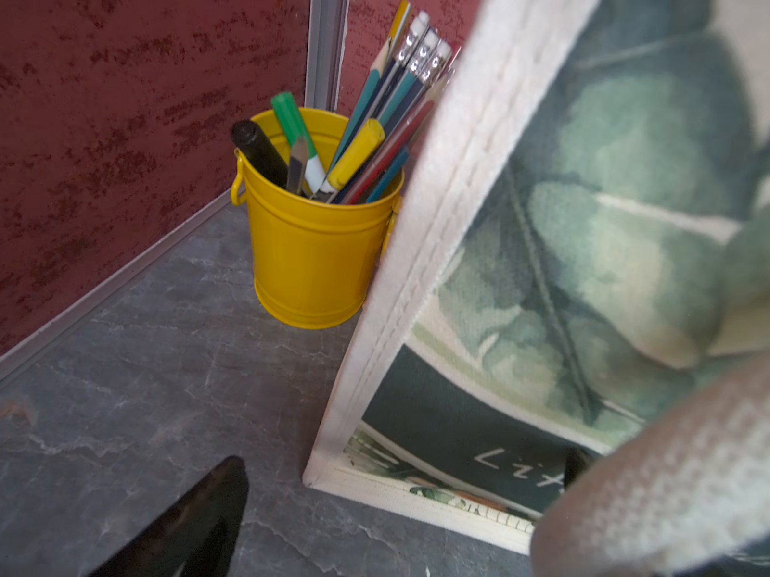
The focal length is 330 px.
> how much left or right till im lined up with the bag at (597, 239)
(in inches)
Maybe 1.5 inches right.
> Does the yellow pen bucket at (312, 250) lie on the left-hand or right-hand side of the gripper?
Left, as far as I can tell.
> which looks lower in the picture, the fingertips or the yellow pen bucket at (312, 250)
The fingertips are lower in the picture.
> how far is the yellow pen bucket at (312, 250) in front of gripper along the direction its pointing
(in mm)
117 millimetres in the pointing direction.
